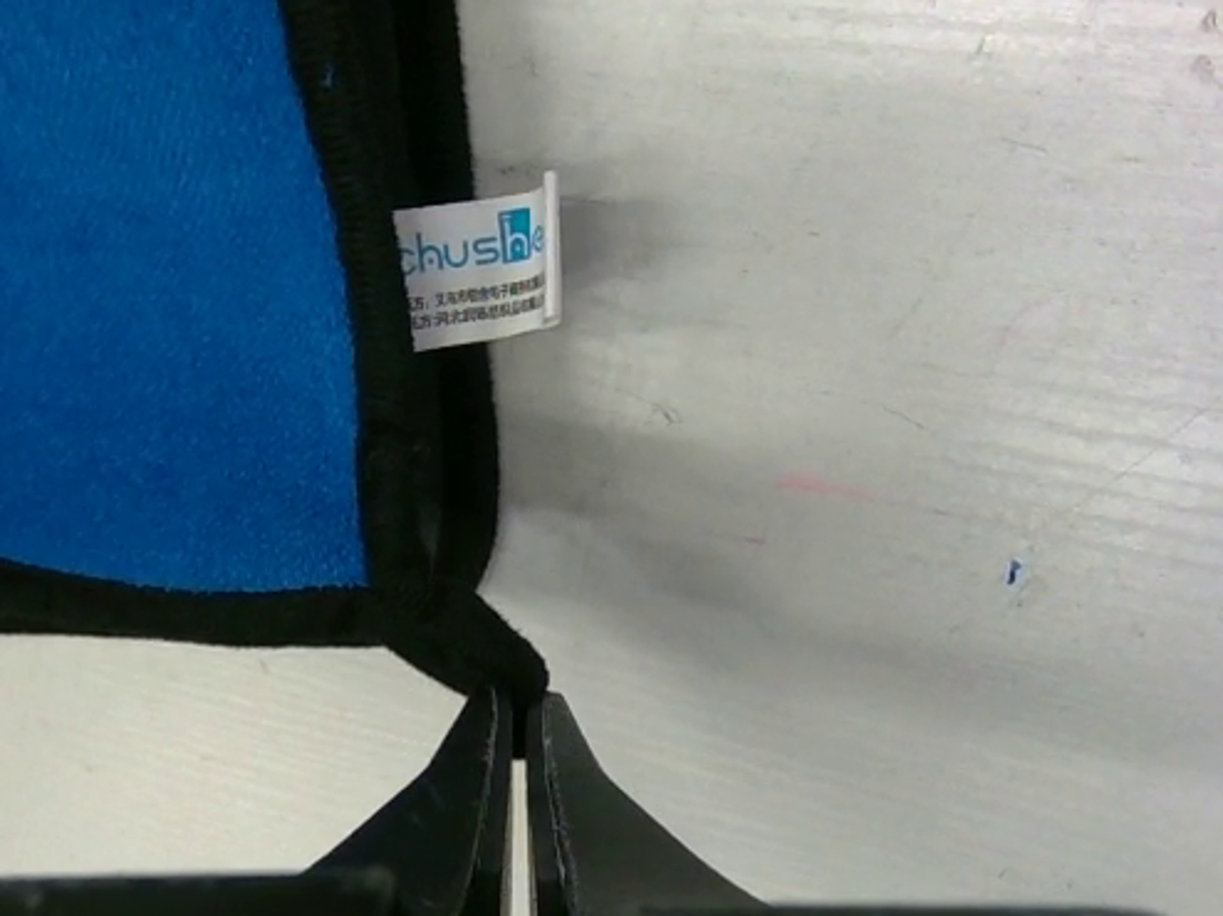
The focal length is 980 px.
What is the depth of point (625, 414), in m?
0.166
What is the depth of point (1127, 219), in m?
0.131
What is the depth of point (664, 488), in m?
0.170
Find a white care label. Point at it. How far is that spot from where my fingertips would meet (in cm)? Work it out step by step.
Where the fingertips would meet: at (520, 714), depth ≈ 14.9 cm
White care label: at (479, 261), depth ≈ 13.9 cm
Forward = object depth − fingertip depth = 13.9 − 14.9 = -1.0 cm
Right of the fingertips ≈ -0.6 cm
Down from the fingertips ≈ -6.6 cm
Distance = √(forward² + right² + down²) = √((-1.0)² + (-0.6)² + (-6.6)²) = 6.7 cm
